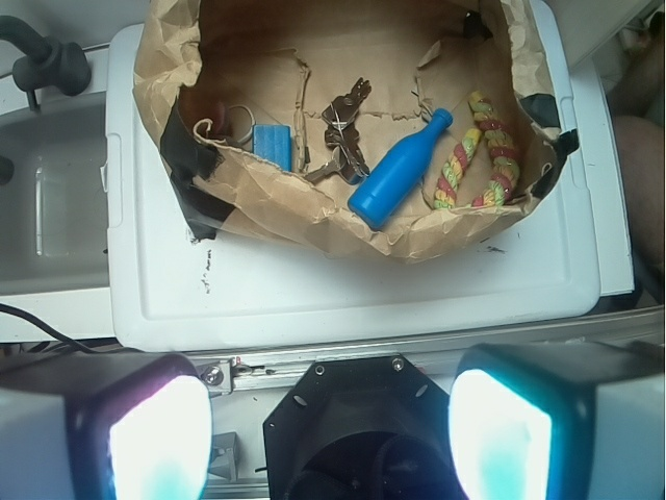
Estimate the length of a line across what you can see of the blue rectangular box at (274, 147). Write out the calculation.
Real size: about 2.9 cm
Endpoints: (253, 147), (290, 147)
Size in pixels = 290 - 253 = 37 px
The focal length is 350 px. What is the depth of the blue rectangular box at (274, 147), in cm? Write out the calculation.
Distance = focal length * real size / size in pixels = 350 * 2.9 / 37 = 27.4 cm
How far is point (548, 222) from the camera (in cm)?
28.0
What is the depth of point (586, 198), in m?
0.280
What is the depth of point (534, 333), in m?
0.277
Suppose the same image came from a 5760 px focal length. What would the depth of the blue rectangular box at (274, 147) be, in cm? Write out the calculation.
Distance = focal length * real size / size in pixels = 5760 * 2.9 / 37 = 451.5 cm
